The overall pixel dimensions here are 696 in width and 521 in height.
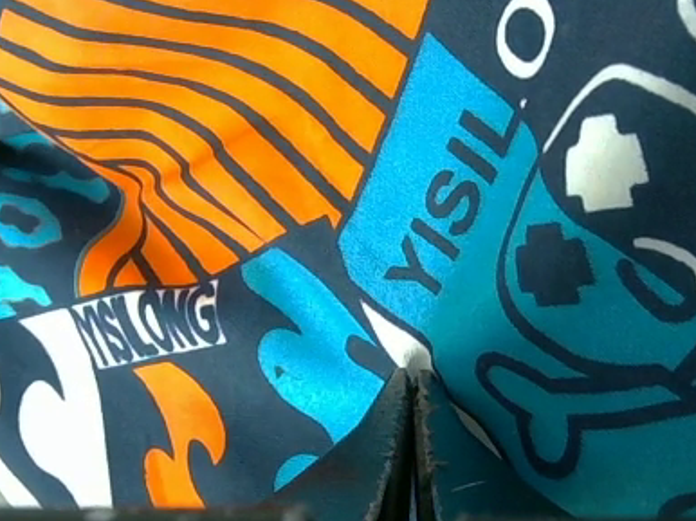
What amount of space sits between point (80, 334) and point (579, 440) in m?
0.155

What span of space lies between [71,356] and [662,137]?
183mm

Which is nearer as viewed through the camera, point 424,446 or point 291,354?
point 424,446

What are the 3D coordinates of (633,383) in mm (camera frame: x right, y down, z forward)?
(50, 21, 120)

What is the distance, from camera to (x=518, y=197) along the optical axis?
0.129m

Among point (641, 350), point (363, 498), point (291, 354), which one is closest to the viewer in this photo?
point (363, 498)

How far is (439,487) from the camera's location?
8.9cm

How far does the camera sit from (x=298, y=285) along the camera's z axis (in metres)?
0.173

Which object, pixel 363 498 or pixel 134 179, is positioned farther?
pixel 134 179

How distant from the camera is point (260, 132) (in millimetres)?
172

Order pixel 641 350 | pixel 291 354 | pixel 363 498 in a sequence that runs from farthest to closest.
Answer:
pixel 291 354 → pixel 641 350 → pixel 363 498

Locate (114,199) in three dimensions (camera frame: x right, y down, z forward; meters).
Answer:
(-0.066, -0.018, 0.217)

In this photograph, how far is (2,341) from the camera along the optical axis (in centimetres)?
24.0

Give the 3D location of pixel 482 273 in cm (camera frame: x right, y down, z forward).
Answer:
(2.6, 0.2, 13.7)

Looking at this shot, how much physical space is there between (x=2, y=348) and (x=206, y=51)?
0.423 feet

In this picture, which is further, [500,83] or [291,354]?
[291,354]

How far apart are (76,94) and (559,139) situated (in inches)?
5.11

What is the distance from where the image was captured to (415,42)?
13.9 centimetres

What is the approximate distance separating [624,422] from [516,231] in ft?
0.129

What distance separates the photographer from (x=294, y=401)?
0.179 meters

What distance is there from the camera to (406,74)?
0.142 meters

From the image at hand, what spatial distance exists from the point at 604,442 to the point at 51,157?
0.180 meters

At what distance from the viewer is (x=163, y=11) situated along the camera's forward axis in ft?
0.571
